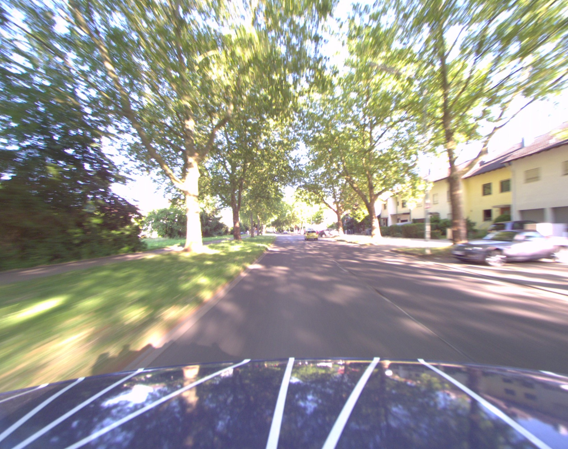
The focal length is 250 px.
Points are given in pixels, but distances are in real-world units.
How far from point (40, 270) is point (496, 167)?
34.4 m

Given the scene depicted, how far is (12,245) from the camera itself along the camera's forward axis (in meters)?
12.1

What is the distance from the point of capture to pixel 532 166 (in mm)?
19506

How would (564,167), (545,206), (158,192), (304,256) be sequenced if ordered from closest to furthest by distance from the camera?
(304,256) < (564,167) < (545,206) < (158,192)

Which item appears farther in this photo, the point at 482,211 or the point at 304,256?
the point at 482,211

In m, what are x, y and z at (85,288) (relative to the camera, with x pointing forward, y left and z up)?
(7.07, 5.45, -1.77)

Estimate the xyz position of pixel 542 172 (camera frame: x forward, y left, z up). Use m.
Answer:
(18.72, -19.86, 3.93)

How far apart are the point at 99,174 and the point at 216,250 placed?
10.4 meters

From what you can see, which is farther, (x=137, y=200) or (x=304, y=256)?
(x=137, y=200)

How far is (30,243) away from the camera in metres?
12.0

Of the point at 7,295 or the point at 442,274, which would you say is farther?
the point at 442,274

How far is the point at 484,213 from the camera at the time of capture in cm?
2605

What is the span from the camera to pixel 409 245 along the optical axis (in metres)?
19.8

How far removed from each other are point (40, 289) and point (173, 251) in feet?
39.2

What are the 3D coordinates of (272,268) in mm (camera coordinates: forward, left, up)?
(11042, 479, -1944)

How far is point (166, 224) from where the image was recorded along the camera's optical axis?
49469 mm

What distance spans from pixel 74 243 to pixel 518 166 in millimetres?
32782

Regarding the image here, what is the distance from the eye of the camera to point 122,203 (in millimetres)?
20765

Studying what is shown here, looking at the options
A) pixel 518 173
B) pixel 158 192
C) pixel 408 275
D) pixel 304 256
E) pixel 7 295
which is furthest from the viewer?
pixel 158 192

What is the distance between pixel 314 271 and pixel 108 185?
1720cm

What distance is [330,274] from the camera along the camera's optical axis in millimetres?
9117

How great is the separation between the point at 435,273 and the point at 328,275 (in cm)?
376

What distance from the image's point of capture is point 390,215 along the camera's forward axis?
4338 cm
